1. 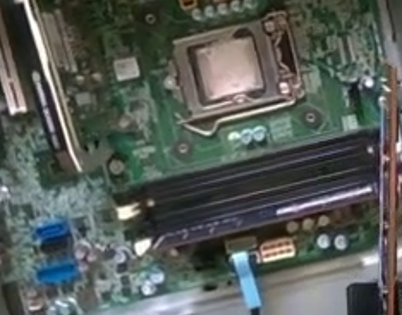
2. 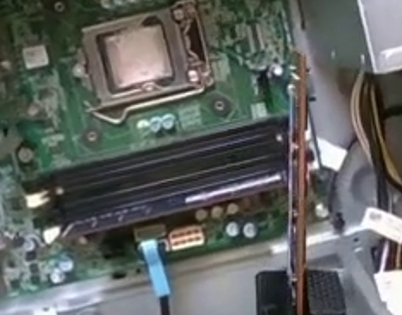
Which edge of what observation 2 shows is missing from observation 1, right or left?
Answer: right
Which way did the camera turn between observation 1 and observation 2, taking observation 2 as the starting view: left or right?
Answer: left
